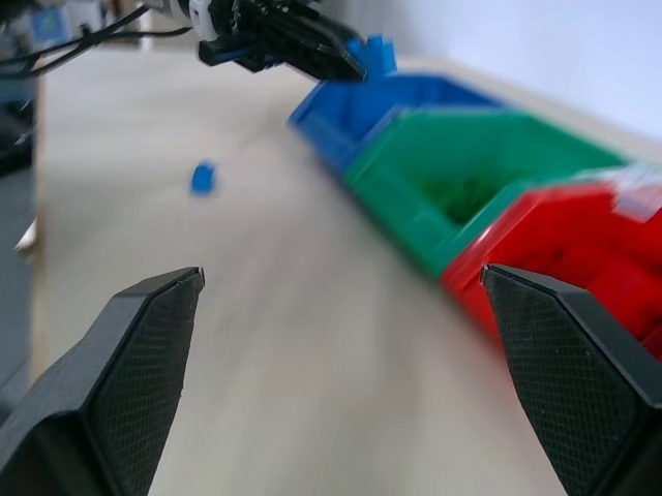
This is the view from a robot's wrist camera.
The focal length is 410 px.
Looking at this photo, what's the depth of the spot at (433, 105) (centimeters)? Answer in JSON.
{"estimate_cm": 45.2}
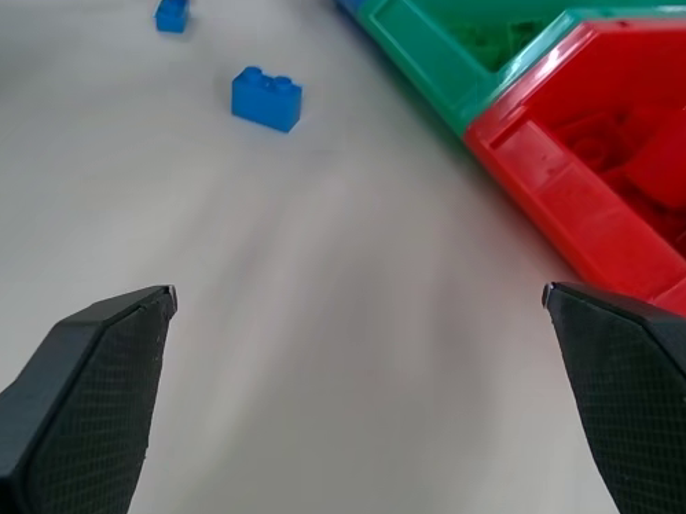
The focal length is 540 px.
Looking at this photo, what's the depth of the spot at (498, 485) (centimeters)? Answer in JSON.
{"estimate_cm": 15.8}
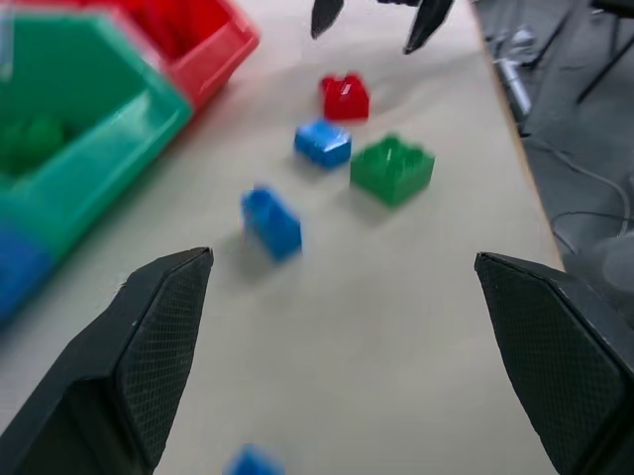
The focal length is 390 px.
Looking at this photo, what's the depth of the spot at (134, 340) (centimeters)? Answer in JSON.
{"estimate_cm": 6.0}
